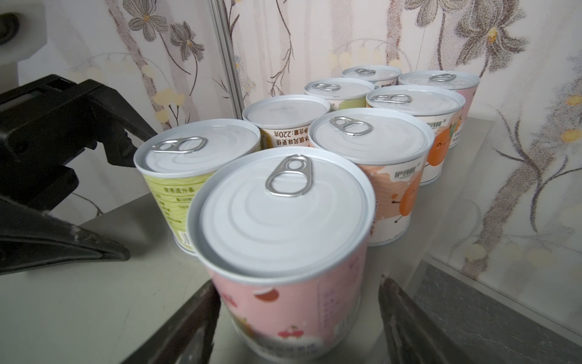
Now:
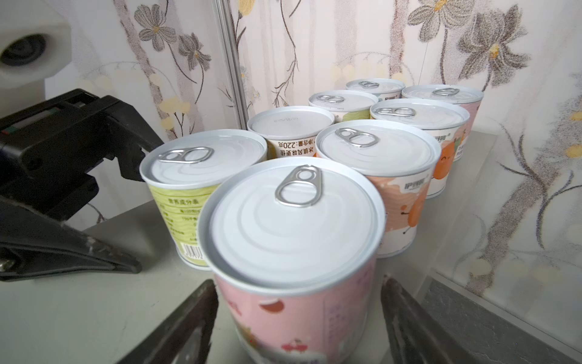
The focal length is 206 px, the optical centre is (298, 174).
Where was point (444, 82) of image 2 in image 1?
[441, 68]
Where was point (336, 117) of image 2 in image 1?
[332, 106]
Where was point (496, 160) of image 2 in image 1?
[492, 146]
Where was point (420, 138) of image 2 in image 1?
[413, 126]
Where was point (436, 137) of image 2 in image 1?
[431, 124]
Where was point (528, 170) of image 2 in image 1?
[524, 155]
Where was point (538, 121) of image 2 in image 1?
[534, 106]
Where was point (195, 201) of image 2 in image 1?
[191, 189]
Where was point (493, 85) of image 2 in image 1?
[491, 70]
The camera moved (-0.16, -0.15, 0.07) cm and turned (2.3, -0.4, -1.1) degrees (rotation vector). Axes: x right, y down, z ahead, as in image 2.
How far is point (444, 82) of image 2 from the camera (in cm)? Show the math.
Same point in image 1: (441, 68)
Lens distortion: small, but non-square pixels can throw off triangulation
Estimated depth: about 37.8 cm
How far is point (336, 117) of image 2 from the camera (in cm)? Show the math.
Same point in image 1: (332, 106)
Lens distortion: small
Corrected for the turn = (332, 106) rotated by (-2.3, 0.4, 1.1) degrees = (334, 116)
Disparity in x = 334 - 336 = -2 px, too small to triangulate
Estimated depth: about 20.0 cm
